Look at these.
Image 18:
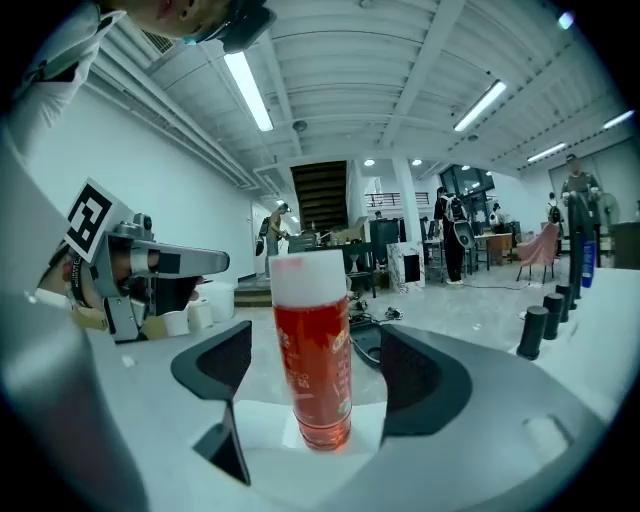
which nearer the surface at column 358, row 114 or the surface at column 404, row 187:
The surface at column 358, row 114
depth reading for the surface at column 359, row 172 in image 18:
9.2 feet
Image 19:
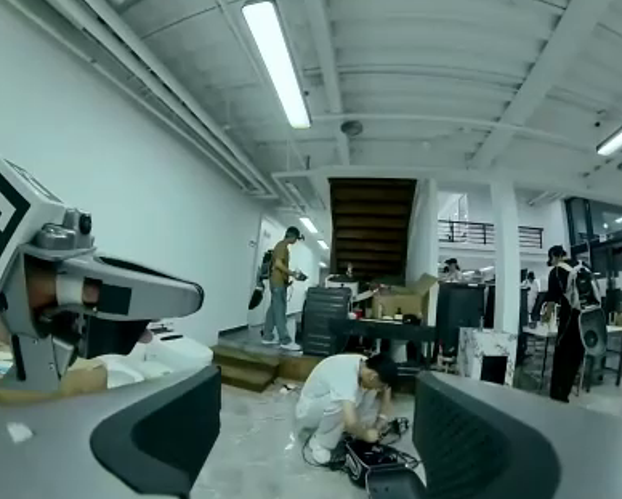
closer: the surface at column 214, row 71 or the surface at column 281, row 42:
The surface at column 281, row 42
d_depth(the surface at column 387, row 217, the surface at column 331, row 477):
8.7 feet
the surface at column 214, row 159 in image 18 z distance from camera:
6.9 feet
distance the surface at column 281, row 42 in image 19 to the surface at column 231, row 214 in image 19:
8.1 feet
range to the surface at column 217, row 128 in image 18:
5.5 feet
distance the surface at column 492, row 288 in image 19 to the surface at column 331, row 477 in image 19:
9.4 feet
